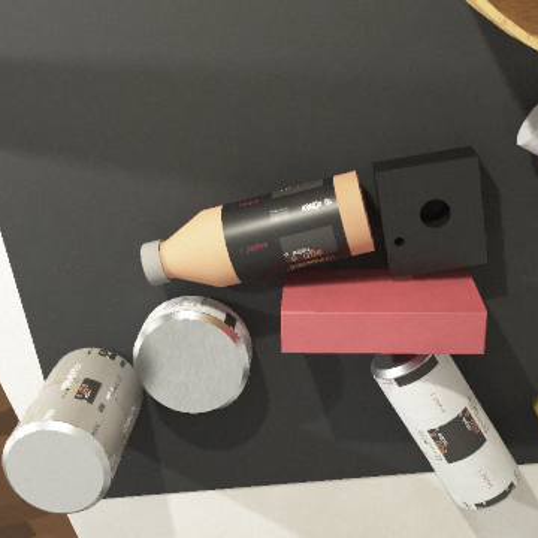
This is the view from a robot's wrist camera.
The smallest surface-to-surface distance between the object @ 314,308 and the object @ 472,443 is 0.4 inches.
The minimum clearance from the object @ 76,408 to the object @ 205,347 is 0.4 inches.
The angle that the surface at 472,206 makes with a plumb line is 90 deg.
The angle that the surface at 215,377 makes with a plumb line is 90 deg.
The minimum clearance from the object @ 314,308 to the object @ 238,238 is 0.4 inches.
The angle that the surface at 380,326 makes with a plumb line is 90 deg.
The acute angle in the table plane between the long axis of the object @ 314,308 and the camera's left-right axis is 2 deg.
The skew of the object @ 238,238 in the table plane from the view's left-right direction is 16 deg.
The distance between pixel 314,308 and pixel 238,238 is 2.6 inches.
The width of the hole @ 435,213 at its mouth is 0.8 inches.
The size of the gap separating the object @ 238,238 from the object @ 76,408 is 3.1 inches.
